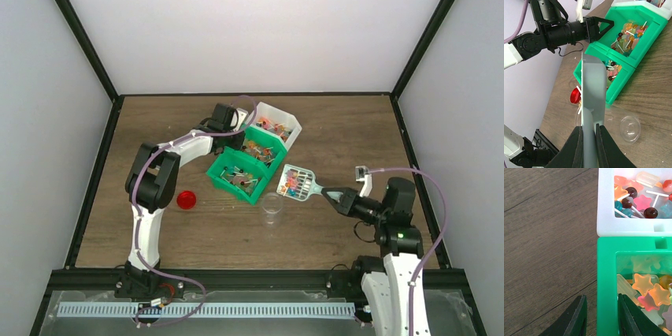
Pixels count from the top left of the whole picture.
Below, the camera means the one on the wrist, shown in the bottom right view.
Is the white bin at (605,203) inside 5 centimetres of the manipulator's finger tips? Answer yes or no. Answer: No
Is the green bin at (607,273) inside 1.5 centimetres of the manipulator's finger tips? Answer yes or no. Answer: No
